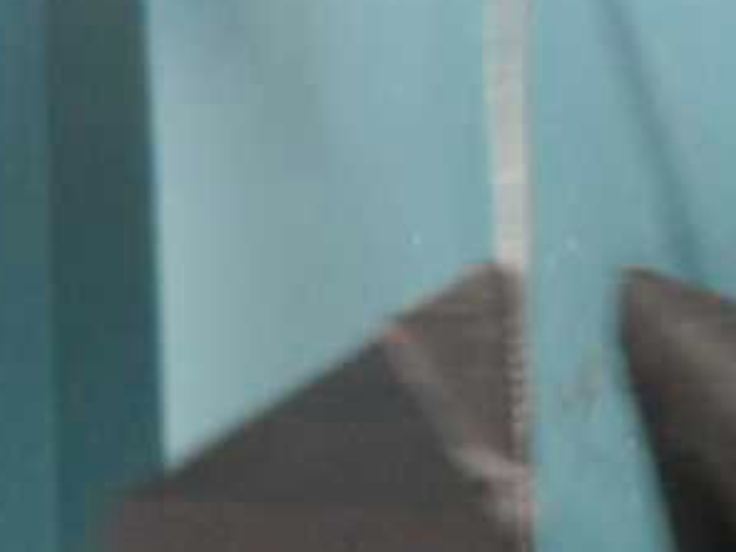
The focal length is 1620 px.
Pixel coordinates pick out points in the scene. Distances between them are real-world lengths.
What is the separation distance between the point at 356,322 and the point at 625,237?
0.035 meters

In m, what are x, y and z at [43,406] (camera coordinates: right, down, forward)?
(-0.041, 0.017, 0.207)

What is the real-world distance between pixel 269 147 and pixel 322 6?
0.021 meters

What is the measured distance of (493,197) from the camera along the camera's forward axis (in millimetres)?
205

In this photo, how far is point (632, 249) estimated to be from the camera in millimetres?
201

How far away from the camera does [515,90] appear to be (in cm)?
20.8

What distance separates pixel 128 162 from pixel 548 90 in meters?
0.056

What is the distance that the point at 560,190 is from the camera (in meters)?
0.204

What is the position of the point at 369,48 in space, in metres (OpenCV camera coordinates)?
(0.000, -0.030, 0.212)

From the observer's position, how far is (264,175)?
0.688 feet

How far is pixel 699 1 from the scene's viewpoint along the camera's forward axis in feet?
0.679

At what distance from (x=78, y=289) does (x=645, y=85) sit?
0.077 m

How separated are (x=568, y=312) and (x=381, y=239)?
25mm

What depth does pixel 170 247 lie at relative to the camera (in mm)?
209

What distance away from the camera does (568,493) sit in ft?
0.642

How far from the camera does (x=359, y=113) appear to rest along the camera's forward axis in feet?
0.689

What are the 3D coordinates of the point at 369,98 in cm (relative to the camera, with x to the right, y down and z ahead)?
(0.0, -2.3, 21.0)

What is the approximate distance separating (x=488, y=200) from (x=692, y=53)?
3.2 centimetres
